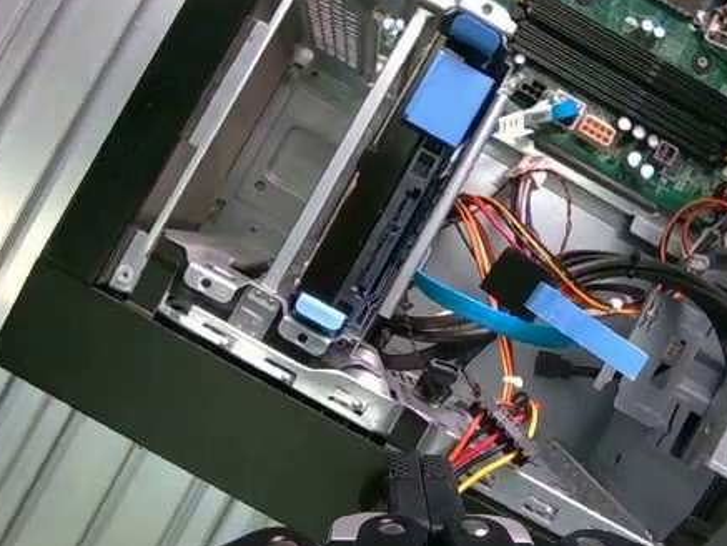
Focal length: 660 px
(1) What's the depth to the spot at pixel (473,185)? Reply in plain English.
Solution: Depth: 367 millimeters.
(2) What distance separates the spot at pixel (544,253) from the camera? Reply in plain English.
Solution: Around 294 millimeters.
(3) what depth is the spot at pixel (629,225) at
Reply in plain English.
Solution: 367 millimeters, roughly.
